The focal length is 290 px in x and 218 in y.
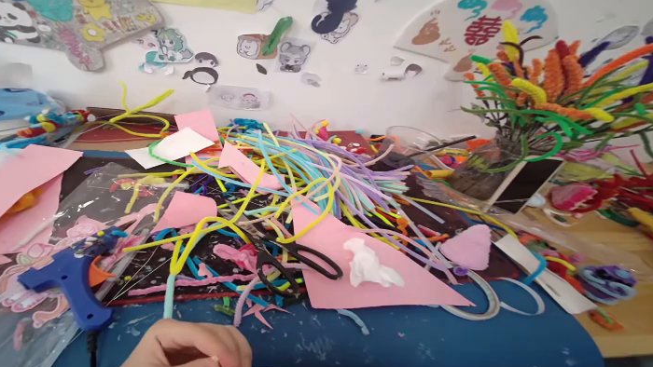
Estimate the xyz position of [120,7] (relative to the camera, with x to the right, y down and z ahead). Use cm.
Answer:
(-34.3, -39.6, 40.0)

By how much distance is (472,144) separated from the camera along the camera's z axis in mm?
859

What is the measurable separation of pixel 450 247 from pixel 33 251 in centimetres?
51.9

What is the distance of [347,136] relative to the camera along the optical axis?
74.2 cm

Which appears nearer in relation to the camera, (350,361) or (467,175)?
(350,361)

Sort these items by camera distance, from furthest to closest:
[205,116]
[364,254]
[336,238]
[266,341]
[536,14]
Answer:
[536,14] > [205,116] > [336,238] > [364,254] > [266,341]

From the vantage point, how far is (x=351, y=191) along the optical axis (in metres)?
0.497

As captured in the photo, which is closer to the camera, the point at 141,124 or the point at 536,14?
the point at 141,124

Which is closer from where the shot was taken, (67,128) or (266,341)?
(266,341)

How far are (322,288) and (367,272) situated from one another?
0.182 feet

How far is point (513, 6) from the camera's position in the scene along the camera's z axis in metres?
0.609

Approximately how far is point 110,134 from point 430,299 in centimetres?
63.1

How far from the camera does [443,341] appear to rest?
14.46 inches

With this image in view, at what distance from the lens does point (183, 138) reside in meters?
0.506

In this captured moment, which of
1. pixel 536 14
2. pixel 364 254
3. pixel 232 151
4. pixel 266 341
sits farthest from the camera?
pixel 536 14

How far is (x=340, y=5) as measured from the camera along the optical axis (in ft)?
1.688

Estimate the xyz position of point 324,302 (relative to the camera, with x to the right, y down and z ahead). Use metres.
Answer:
(-0.006, 0.169, 0.343)

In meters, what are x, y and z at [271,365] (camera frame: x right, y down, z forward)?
(-0.053, 0.219, 0.287)

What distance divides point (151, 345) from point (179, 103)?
1.945ft

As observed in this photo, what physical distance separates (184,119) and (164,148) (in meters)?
0.100

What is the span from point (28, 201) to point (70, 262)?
161mm

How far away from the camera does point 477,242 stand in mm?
452

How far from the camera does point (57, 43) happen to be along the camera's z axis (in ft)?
1.356
